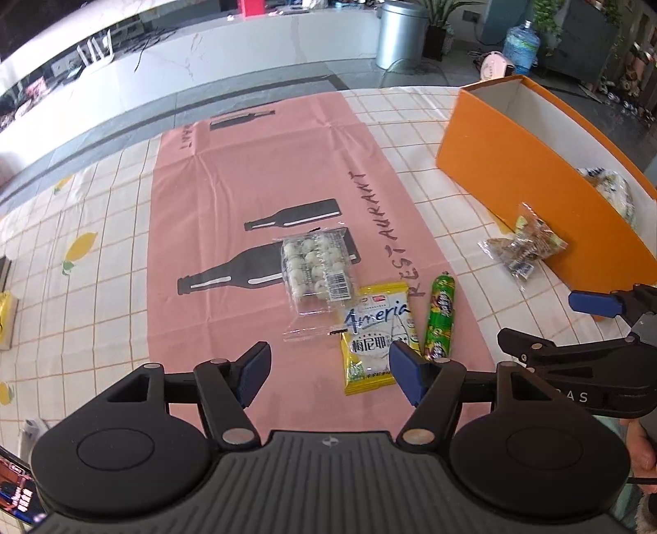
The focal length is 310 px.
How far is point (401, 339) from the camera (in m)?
0.235
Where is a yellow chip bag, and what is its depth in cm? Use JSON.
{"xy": [382, 319], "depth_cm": 24.3}
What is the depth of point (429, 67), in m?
1.428
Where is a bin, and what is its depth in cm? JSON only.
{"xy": [405, 21], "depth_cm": 108.1}
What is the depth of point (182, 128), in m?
0.389
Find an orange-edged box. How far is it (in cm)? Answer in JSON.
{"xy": [514, 145], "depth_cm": 25.0}
